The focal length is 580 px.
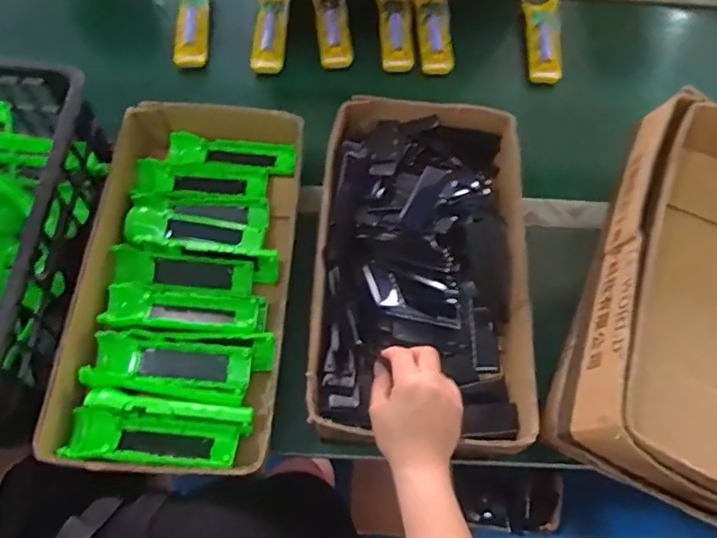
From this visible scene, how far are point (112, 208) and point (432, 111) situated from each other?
0.408 m

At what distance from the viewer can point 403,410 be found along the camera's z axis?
515 mm

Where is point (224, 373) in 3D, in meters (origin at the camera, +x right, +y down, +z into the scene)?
(-0.143, 0.111, 0.613)

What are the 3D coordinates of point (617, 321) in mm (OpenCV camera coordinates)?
(240, 49, 534)

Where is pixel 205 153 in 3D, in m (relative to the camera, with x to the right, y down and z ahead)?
(-0.199, -0.150, 0.751)

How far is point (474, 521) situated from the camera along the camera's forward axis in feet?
4.057

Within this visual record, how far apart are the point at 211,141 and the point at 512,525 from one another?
3.277 ft

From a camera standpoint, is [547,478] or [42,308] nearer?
[42,308]

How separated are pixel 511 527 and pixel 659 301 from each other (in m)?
0.795

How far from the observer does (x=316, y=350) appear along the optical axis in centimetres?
59.4

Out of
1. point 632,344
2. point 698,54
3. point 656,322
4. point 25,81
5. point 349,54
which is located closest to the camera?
point 632,344

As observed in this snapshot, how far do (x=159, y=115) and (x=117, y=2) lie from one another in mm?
547

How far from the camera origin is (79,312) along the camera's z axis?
0.601m

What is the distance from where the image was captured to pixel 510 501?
122.5 cm

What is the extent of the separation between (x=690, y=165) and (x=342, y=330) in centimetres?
45.6

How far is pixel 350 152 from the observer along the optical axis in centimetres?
69.6

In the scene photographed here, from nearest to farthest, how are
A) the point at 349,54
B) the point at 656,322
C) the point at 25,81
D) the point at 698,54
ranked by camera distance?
the point at 656,322, the point at 25,81, the point at 349,54, the point at 698,54

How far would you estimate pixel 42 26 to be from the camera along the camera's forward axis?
0.987m

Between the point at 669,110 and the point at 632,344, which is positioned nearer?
the point at 632,344

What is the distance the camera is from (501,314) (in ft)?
2.232

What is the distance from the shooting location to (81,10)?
1.048 m

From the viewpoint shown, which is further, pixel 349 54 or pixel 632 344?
pixel 349 54

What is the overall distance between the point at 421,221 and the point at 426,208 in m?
0.017
